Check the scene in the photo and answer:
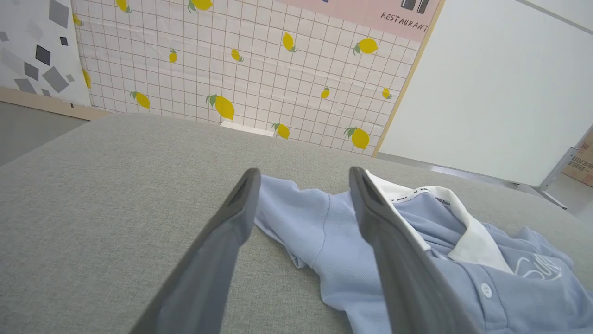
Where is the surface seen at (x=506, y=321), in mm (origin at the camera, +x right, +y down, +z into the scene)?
(191, 148, 188)

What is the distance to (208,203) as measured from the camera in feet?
0.874

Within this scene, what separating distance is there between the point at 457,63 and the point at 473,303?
1141mm

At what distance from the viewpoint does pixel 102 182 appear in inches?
10.37

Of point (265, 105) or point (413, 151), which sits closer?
point (265, 105)

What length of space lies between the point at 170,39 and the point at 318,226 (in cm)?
91.1

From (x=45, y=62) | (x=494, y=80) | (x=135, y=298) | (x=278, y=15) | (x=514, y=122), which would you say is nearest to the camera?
(x=135, y=298)

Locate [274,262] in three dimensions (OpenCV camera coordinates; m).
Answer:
(-0.020, 0.103, 0.221)

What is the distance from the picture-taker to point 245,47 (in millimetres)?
831

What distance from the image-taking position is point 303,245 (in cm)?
22.0

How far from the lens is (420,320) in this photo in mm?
49

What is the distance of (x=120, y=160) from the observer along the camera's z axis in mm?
304

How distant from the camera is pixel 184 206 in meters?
0.256

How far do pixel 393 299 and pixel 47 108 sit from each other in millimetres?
1518

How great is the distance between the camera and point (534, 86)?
40.73 inches

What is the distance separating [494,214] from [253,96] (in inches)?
32.65

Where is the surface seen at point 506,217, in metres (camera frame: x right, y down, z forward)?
(0.374, 0.106, 0.382)

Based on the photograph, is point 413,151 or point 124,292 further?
point 413,151

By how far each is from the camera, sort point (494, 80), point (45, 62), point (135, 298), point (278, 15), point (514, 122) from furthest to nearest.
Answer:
point (514, 122) → point (494, 80) → point (45, 62) → point (278, 15) → point (135, 298)

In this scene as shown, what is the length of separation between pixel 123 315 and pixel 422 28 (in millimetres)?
1025

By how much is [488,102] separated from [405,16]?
2.264ft

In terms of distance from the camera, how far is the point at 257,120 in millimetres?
978

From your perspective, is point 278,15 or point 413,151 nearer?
point 278,15
